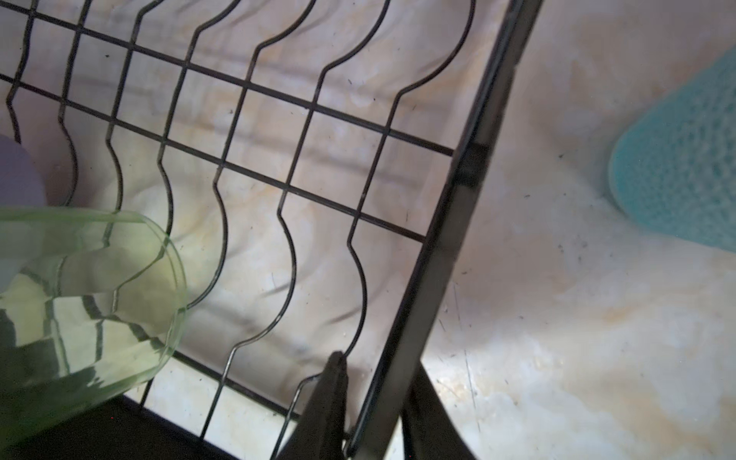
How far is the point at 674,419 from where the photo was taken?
0.113m

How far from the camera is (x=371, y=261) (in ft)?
0.438

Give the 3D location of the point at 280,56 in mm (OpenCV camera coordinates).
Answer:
(-49, -83, 136)

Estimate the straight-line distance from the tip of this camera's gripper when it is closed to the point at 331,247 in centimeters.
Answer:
6.1

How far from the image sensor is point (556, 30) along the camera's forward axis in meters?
0.121

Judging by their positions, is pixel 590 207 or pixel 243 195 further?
pixel 243 195

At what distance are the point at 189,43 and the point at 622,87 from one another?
0.221 m

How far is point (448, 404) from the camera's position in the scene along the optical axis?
13.0cm

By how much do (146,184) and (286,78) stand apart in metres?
0.103

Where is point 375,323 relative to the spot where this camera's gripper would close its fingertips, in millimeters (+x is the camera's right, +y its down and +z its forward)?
(2, -2, 40)

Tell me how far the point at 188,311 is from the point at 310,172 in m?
0.107

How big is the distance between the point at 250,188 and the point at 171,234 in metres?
0.058

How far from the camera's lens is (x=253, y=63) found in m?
0.138

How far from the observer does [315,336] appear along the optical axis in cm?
13.9

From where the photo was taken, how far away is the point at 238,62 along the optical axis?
0.140 meters

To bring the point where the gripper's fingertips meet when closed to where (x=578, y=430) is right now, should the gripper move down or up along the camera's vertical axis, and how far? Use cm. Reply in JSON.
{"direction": "down", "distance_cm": 3.9}

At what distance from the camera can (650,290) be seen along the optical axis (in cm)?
11.5

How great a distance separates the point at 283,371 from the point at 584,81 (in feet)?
0.668

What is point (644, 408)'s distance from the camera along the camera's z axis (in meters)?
0.115

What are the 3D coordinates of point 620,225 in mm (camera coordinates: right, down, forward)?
(113, 0, 117)

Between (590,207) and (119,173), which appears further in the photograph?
(119,173)

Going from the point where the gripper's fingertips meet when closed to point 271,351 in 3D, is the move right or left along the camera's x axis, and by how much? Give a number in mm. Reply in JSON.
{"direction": "left", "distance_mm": 55}

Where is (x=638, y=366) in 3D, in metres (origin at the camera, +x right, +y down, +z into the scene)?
(0.119, 0.060, 0.116)

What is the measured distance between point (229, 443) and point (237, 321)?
0.067m

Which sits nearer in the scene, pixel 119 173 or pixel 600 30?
pixel 600 30
